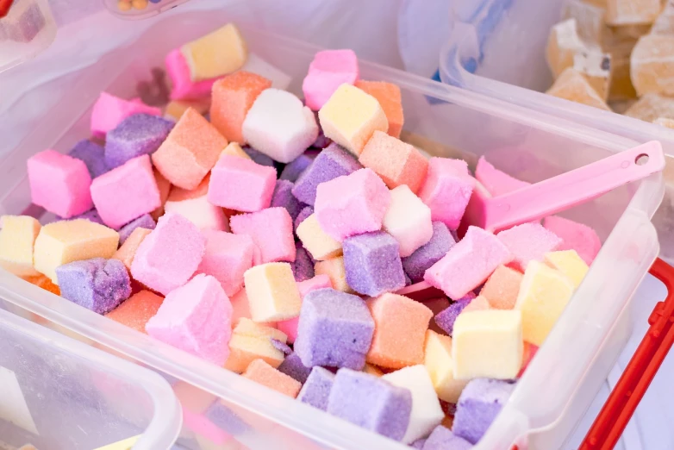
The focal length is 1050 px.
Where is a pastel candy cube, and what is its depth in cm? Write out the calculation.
Pixel: (468, 263)
Edges: (434, 286), (500, 240)
Span in pixels = sqrt((500 - 434)^2 + (286 - 240)^2) = 80 px
Actual span: about 2.9 cm
Distance from the camera = focal length * actual span / span in pixels = 1050 * 2.9 / 80 = 38.1 cm
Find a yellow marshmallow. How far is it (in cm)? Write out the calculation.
Pixel: (72, 244)
Edges: (34, 253), (118, 233)
Span in pixels = sqrt((118 - 34)^2 + (253 - 233)^2) = 86 px
Actual span: about 3.3 cm
Distance from the camera = focal length * actual span / span in pixels = 1050 * 3.3 / 86 = 40.3 cm
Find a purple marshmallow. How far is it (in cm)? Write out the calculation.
Pixel: (371, 403)
Edges: (333, 385), (408, 421)
Span in pixels = sqrt((408 - 333)^2 + (421 - 385)^2) = 83 px
Actual span: about 2.7 cm
Distance from the camera = focal length * actual span / span in pixels = 1050 * 2.7 / 83 = 34.2 cm
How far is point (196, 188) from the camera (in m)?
0.43
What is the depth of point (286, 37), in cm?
47.3
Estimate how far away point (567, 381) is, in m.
0.33
